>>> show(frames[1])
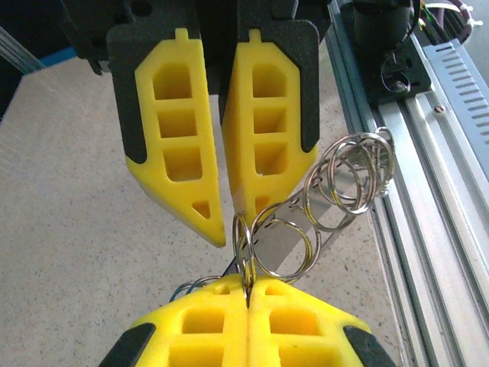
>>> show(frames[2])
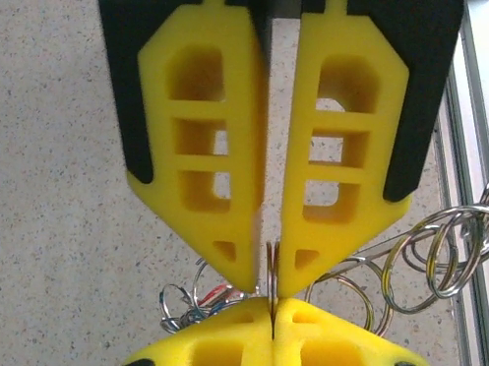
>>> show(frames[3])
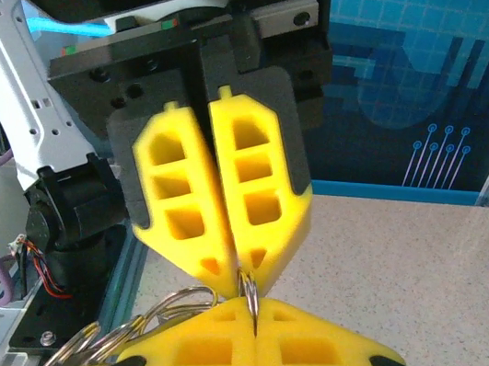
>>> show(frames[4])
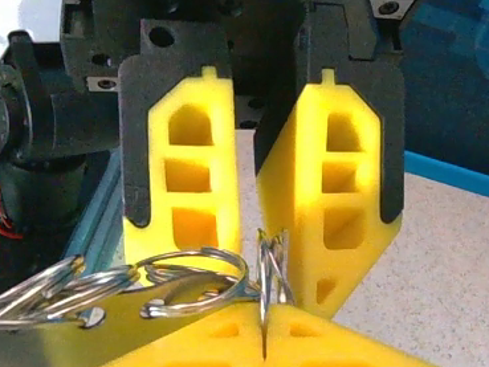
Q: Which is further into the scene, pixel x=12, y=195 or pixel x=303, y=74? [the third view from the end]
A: Pixel x=12, y=195
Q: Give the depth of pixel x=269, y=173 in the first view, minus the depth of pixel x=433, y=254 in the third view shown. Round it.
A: -45 cm
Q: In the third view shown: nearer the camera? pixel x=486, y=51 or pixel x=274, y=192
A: Pixel x=274, y=192
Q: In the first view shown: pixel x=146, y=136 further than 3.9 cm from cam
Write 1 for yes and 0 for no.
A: 1
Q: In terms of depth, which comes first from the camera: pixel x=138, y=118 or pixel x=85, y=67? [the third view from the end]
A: Pixel x=138, y=118
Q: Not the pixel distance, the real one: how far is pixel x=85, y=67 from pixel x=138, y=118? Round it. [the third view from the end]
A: Approx. 38 cm
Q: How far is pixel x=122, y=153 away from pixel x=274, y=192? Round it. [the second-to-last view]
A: Approx. 5 cm
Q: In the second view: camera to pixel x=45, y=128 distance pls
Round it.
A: Approx. 40 cm
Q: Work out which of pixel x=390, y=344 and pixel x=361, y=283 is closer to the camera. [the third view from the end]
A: Pixel x=390, y=344
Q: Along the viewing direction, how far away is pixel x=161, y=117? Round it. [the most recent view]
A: Approx. 12 cm
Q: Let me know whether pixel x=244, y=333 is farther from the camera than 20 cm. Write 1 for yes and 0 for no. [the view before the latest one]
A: 0
